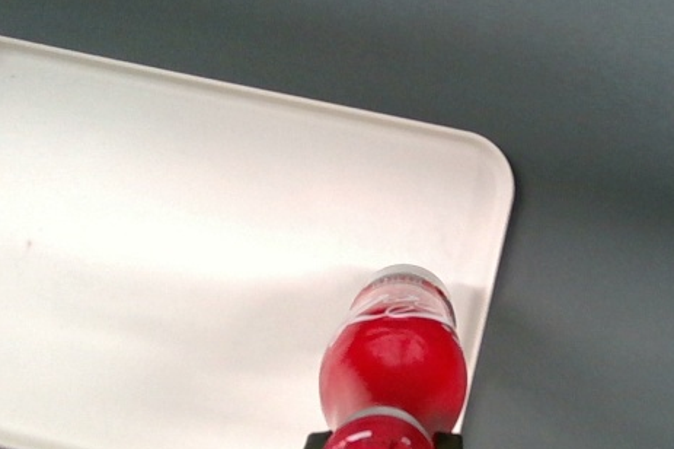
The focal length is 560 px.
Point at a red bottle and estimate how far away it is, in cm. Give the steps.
Position in the image: (395, 372)
Endpoints: (321, 393), (448, 429)
Size in the image = sqrt((448 - 321)**2 + (429 - 393)**2) = 132 px
True size ~ 4.1 cm
Distance from the camera = focal length * true size / size in the image = 560 * 4.1 / 132 = 17.4 cm
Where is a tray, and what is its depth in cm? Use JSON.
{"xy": [162, 241], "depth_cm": 36.8}
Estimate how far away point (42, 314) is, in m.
0.376
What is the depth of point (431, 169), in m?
0.355
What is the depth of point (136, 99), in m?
0.364
